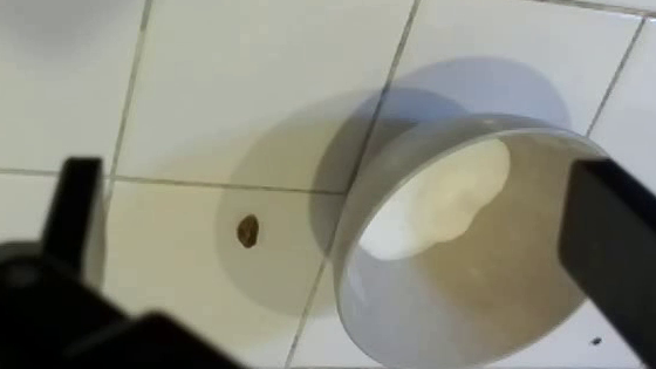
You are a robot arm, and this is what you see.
Looking at this photo, would you say the surface at (72, 120) is nearer to the camera than the surface at (16, 271)? Reply YES or NO.
NO.
Report the depth value at the surface at (90, 95).
33 centimetres.
Estimate the distance from the camera to the surface at (213, 258).
40 centimetres.
